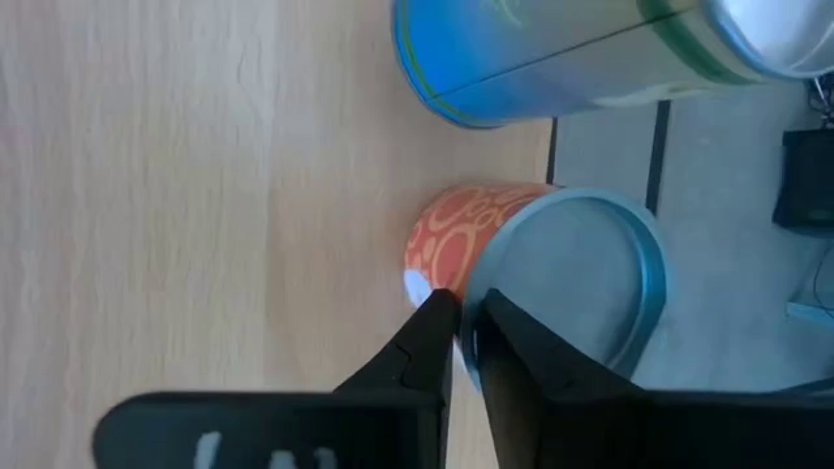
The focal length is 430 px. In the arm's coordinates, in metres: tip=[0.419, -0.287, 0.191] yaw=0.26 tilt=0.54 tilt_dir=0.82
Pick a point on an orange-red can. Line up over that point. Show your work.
Orange-red can: pixel (450, 241)
Where the gripper would land: (388, 278)
Gap right in the image: about 0.004 m
Gap up in the image: about 0.015 m
Image right, in the arm's axes = (cos(yaw), sin(yaw)) = (cos(0.26), sin(0.26)) = (0.966, 0.257)
Image up, in the arm's axes = (-sin(yaw), cos(yaw)) = (-0.257, 0.966)
Move = gap right * image right + gap up * image up = 0.004 * (0.966, 0.257) + 0.015 * (-0.257, 0.966) = (0.000, 0.016) m
Goal = tip + move = (0.419, -0.287) + (0.000, 0.016) = (0.419, -0.271) m
Distance to move = sqrt(0.000^2 + 0.016^2) = 0.016 m
Lined up to begin with (within 0.02 m)? 0.016 < 0.02, so yes
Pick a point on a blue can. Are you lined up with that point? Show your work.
Blue can: pixel (547, 59)
Where the gripper would land: (388, 278)
Gap right in the image: about 0.010 m
Gap up in the image: about 0.058 m
Image right, in the arm's axes = (cos(yaw), sin(yaw)) = (cos(0.26), sin(0.26)) = (0.966, 0.257)
Image up, in the arm's axes = (-sin(yaw), cos(yaw)) = (-0.257, 0.966)
Move = gap right * image right + gap up * image up = 0.010 * (0.966, 0.257) + 0.058 * (-0.257, 0.966) = (-0.005, 0.059) m
Goal = tip + move = (0.419, -0.287) + (-0.005, 0.059) = (0.414, -0.228) m
Distance to move = sqrt((-0.005)^2 + 0.059^2) = 0.059 m
Lined up (within 0.02 m)? 0.059 >= 0.02, so no
